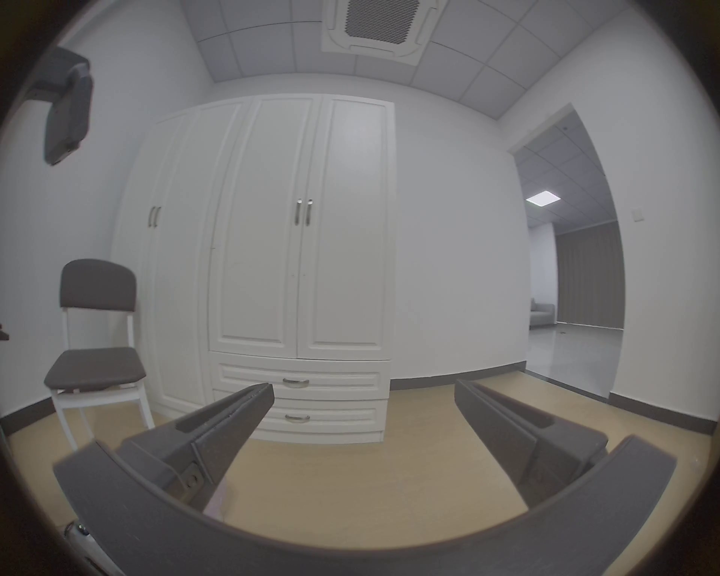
Q: how far away is the spot at <506, 214> from the spot at <482, 171>
Report lengths in centimeters.
A: 49 centimeters
Q: Which of the spot at <213, 277> and the spot at <418, 295> is the camera farther from?
A: The spot at <418, 295>
Q: How far from the camera would you say the spot at <196, 362> is in centimeters?
A: 68 centimeters
Q: The spot at <447, 235> — depth in centimeters?
A: 145 centimeters
Q: Range to the spot at <482, 171> in centimeters?
A: 153 centimeters
Q: What is the distance between the spot at <213, 277> and the spot at <423, 440>, measured point to point in centimeters?
A: 125 centimeters
